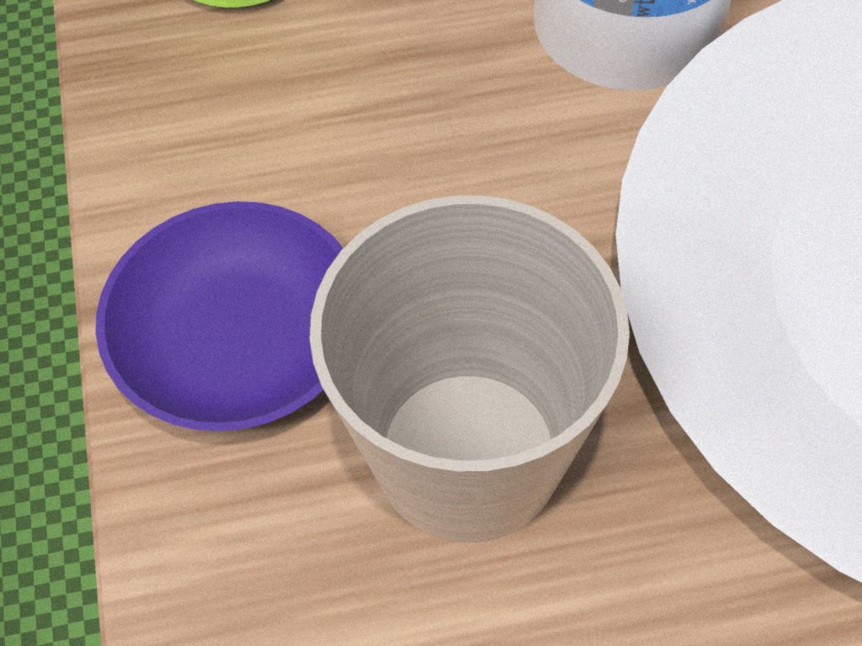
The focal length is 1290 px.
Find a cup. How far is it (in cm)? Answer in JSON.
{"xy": [469, 357], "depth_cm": 42.5}
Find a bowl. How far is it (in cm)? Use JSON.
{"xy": [216, 315], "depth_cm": 44.7}
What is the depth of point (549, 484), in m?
0.371
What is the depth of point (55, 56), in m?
1.398
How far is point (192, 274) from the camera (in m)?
0.455
